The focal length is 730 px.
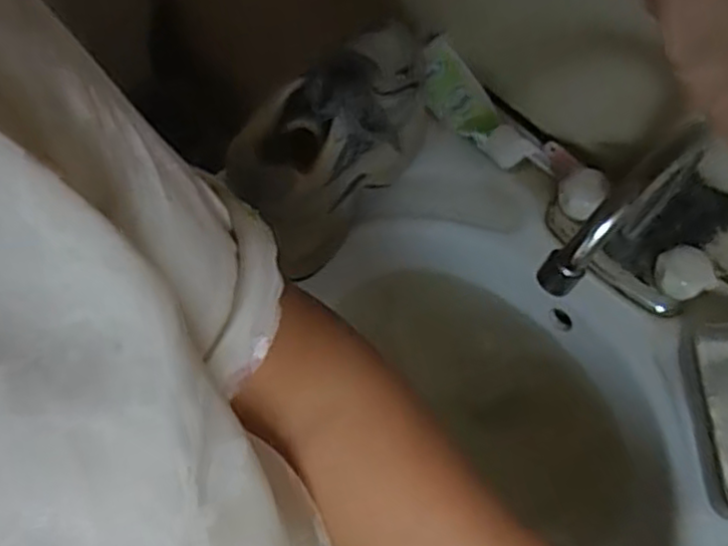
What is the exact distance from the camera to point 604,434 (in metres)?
0.60

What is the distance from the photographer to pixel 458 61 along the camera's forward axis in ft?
2.19

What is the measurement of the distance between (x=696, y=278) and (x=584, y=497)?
0.650 feet

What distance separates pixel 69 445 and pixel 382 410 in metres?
0.18

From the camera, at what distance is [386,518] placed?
12.81 inches

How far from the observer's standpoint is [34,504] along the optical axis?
14.2 cm

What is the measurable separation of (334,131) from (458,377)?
25.6 centimetres

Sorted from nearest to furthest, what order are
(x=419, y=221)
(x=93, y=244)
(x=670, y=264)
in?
(x=93, y=244) < (x=670, y=264) < (x=419, y=221)

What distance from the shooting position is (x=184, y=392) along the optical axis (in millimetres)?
165

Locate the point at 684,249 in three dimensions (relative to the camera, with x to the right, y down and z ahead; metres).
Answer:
(0.250, -0.018, 0.567)

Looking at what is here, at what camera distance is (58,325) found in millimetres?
144

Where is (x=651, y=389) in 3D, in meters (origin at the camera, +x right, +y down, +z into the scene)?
(0.232, 0.095, 0.588)

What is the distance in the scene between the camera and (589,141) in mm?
631

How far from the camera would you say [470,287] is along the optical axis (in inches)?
25.76

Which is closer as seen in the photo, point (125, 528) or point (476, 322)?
point (125, 528)

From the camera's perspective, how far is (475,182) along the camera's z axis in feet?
2.11

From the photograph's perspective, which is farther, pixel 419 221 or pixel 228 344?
pixel 419 221

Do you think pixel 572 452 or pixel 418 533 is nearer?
pixel 418 533

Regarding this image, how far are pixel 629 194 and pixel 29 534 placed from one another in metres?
0.34

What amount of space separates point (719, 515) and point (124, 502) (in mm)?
496

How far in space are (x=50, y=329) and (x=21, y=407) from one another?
0.052ft

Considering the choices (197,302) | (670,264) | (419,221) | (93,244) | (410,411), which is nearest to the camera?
(93,244)

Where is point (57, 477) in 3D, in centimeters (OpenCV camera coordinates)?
(-6.1, 4.1, 14.4)
